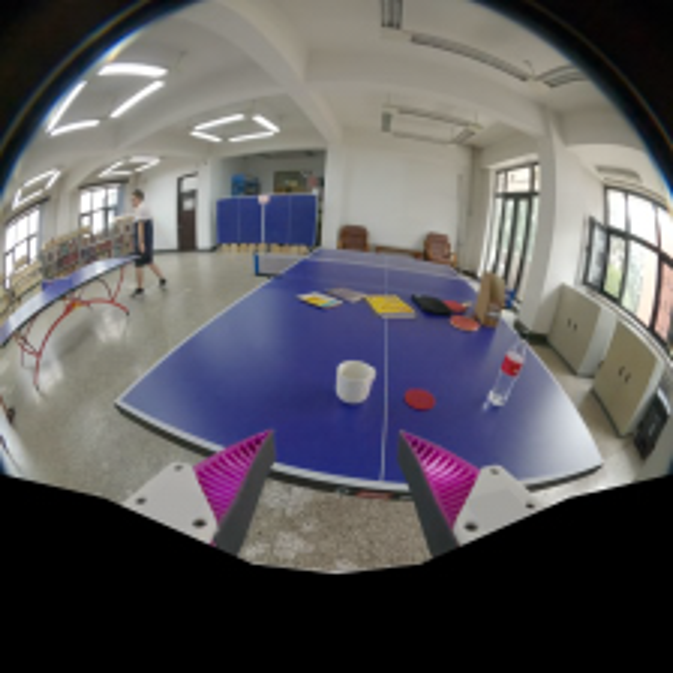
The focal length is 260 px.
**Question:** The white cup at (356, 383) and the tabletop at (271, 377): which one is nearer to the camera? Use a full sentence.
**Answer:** Between the tabletop at (271, 377) and the white cup at (356, 383), the nearer to the camera turns out to be the white cup.

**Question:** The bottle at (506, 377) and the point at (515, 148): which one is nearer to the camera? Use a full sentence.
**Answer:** Between the point at (515, 148) and the bottle at (506, 377), the nearer to the camera turns out to be the bottle at (506, 377).

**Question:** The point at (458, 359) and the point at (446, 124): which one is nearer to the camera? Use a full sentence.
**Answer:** Between the point at (446, 124) and the point at (458, 359), the nearer to the camera turns out to be the point at (458, 359).

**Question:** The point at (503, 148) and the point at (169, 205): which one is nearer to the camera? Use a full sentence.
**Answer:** Between the point at (169, 205) and the point at (503, 148), the nearer to the camera turns out to be the point at (503, 148).

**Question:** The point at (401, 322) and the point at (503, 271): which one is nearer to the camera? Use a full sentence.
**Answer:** Between the point at (503, 271) and the point at (401, 322), the nearer to the camera turns out to be the point at (401, 322).

